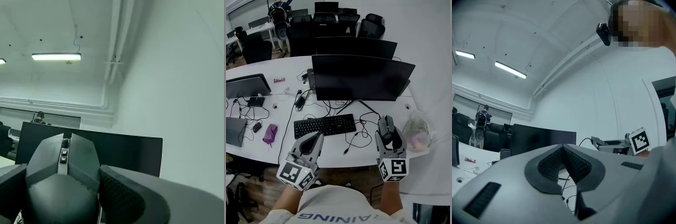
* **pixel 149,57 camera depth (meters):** 1.62
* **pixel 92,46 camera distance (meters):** 2.74
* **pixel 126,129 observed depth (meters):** 2.43
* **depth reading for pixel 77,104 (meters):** 3.19
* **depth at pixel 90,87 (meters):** 3.69
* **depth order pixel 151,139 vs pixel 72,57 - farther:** pixel 72,57
